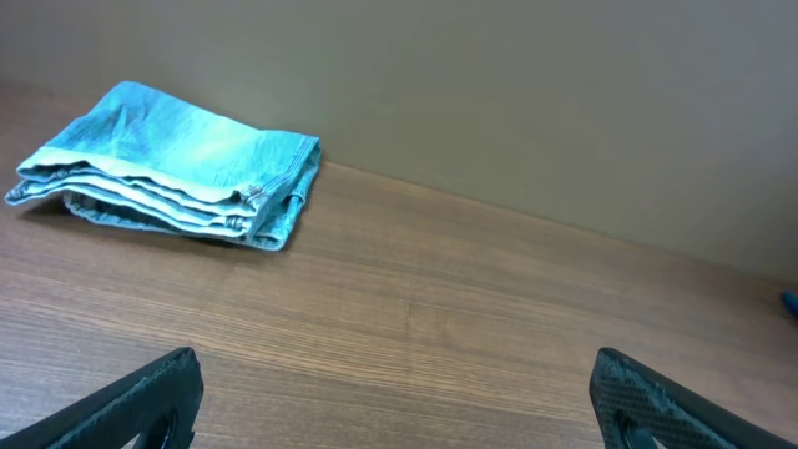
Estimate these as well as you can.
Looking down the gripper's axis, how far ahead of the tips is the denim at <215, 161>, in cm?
About 37.2 centimetres

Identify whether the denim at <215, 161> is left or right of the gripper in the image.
Left

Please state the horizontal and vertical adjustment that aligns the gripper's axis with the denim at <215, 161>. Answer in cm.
Left by 21.1 centimetres; down by 6.4 centimetres

